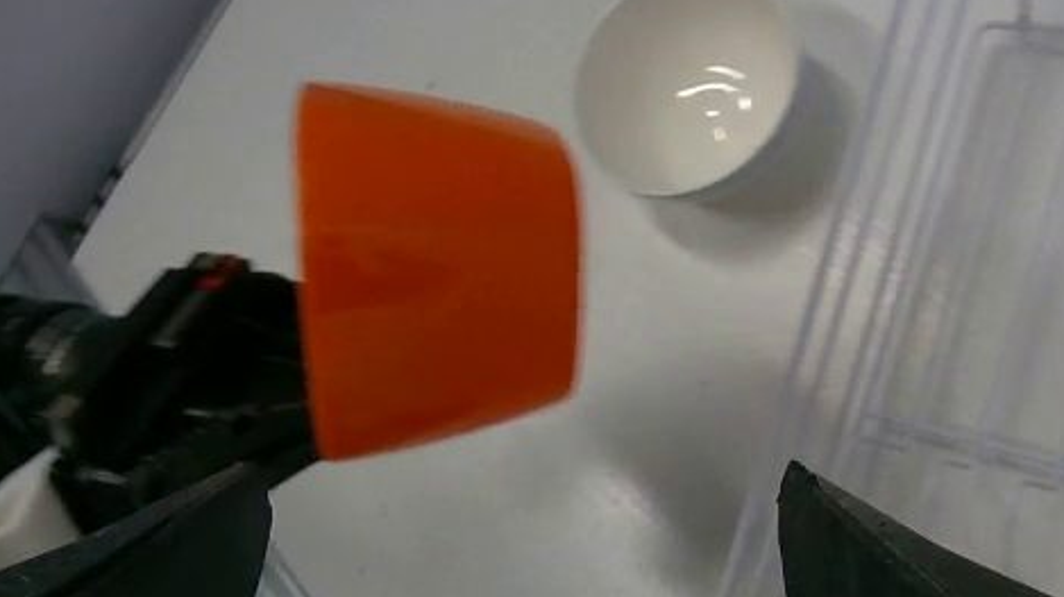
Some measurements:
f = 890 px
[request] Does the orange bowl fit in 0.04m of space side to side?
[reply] no
